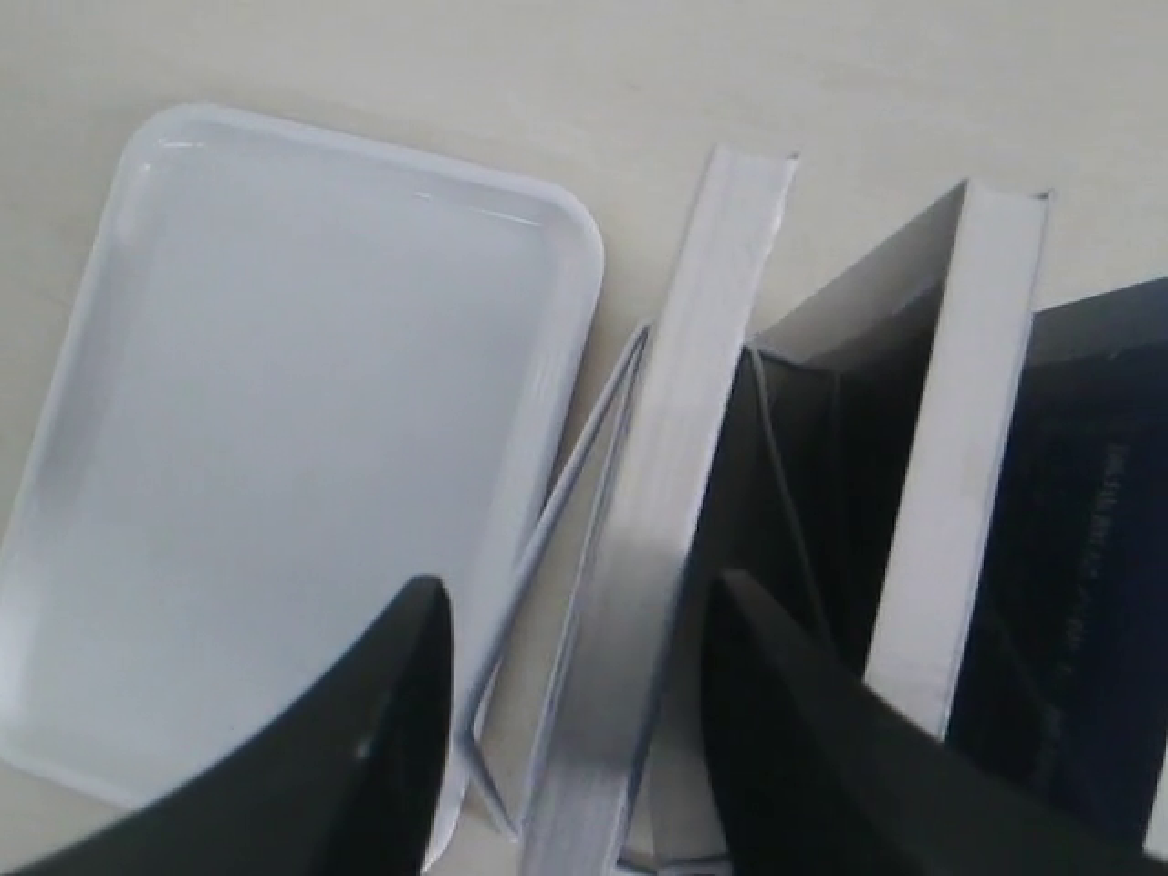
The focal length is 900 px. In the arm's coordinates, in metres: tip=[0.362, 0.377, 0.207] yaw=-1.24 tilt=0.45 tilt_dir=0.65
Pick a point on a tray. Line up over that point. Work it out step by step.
Tray: at (311, 391)
Spot straight below the gripper: (576, 639)
Error right in the picture ≈ -0.133 m
Error up in the picture ≈ 0.050 m
Picture right, in the arm's axes = (cos(yaw), sin(yaw)) = (cos(-1.24), sin(-1.24)) = (0.325, -0.946)
Picture up, in the arm's axes = (-sin(yaw), cos(yaw)) = (0.946, 0.325)
Move = error right * picture right + error up * picture up = -0.133 * (0.325, -0.946) + 0.050 * (0.946, 0.325) = (0.004, 0.142) m
New position = tip + move = (0.362, 0.377) + (0.004, 0.142) = (0.366, 0.519) m
Length of the move = sqrt(0.004^2 + 0.142^2) = 0.142 m
Lined up before the move (within 0.02 m)? 0.142 >= 0.02, so no
